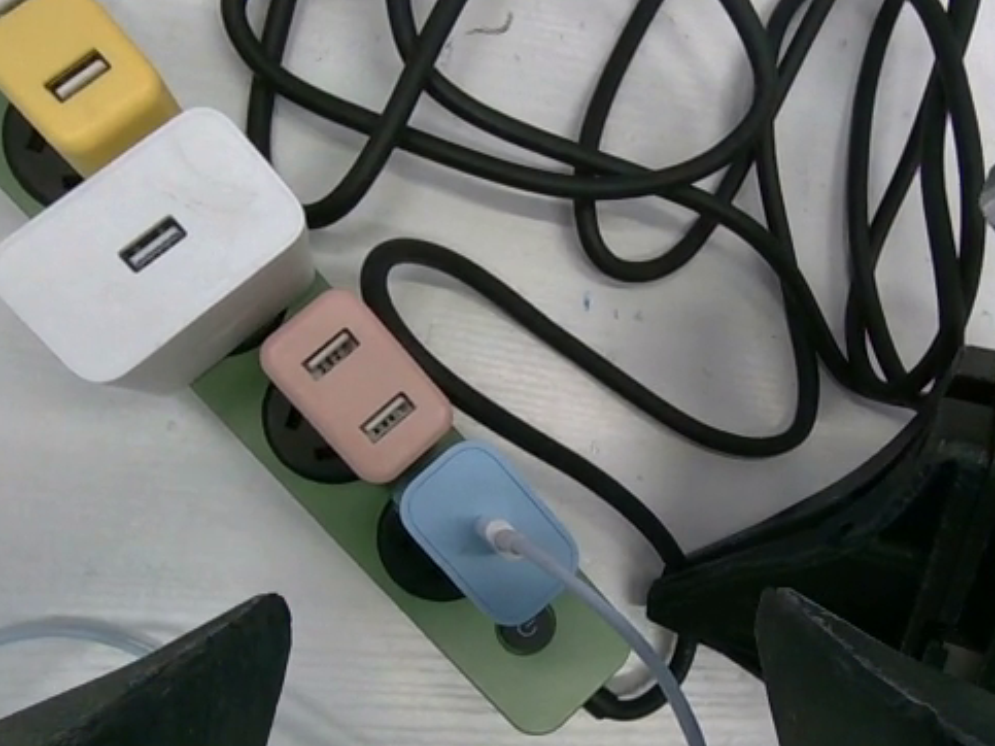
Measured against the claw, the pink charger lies left.
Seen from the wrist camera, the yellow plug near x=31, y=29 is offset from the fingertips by 9.6 cm left.
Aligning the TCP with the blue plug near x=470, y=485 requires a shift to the left.
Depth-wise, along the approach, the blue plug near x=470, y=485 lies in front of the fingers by 3.9 cm.
